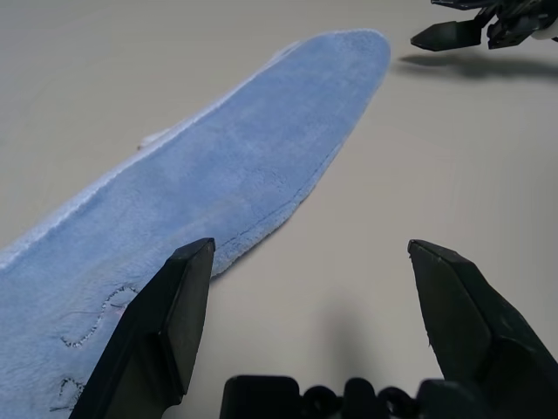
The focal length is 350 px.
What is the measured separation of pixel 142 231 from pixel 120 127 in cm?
11.7

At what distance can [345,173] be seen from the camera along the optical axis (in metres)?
0.237

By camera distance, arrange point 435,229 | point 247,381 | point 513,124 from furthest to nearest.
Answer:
1. point 513,124
2. point 435,229
3. point 247,381

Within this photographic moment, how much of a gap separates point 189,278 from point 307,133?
0.185m

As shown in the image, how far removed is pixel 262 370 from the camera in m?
0.149

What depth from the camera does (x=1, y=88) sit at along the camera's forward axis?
29.0 centimetres

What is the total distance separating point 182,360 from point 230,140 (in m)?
0.179

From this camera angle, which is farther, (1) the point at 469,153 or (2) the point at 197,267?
(1) the point at 469,153

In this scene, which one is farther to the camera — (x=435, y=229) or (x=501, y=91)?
(x=501, y=91)

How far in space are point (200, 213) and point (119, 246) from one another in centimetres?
4.6

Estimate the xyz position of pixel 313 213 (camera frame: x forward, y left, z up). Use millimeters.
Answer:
(211, -21, 0)

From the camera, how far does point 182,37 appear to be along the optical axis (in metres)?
0.377

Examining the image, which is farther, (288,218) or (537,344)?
(288,218)

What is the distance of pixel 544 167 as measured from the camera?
0.253 metres

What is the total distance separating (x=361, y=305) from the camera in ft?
0.565

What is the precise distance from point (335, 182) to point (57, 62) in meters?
0.294

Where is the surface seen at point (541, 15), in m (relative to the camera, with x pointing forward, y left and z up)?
(0.310, -0.238, 0.180)

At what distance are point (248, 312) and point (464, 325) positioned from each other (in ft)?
0.344

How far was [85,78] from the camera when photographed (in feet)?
1.008

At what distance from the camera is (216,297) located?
172 millimetres

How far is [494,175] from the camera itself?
244 mm

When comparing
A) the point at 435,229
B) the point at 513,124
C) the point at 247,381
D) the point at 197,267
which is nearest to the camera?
the point at 247,381

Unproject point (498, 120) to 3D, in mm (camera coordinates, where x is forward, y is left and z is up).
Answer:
(294, -189, 81)
